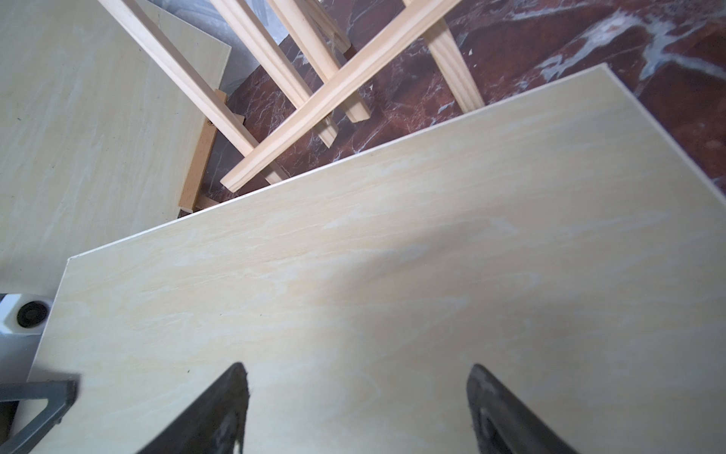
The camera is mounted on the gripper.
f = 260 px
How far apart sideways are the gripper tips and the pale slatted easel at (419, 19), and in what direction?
3.5 cm to the right
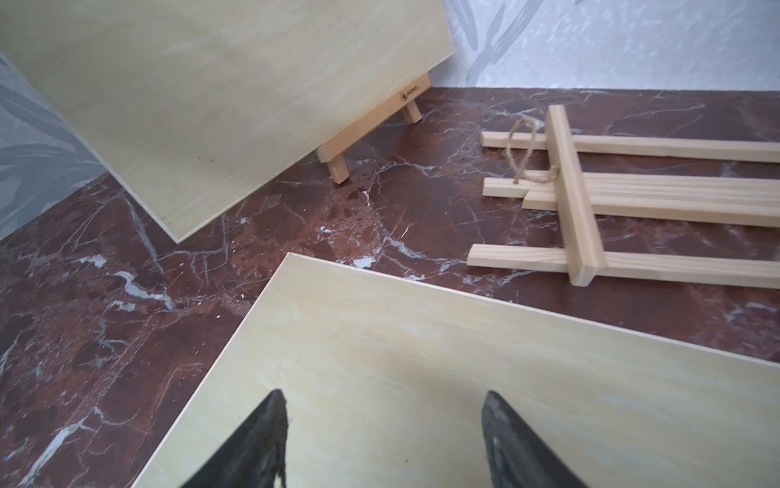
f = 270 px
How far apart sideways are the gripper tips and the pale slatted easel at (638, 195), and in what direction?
22.7 cm to the right
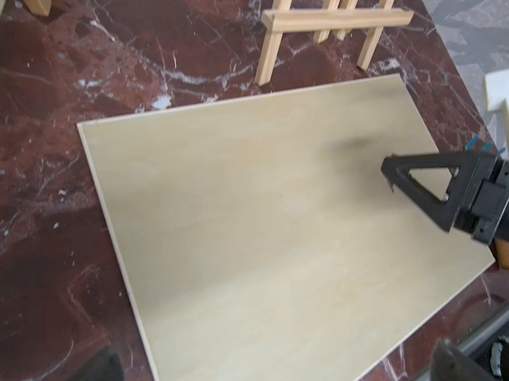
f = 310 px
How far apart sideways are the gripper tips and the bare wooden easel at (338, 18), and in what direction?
7.1 cm to the right
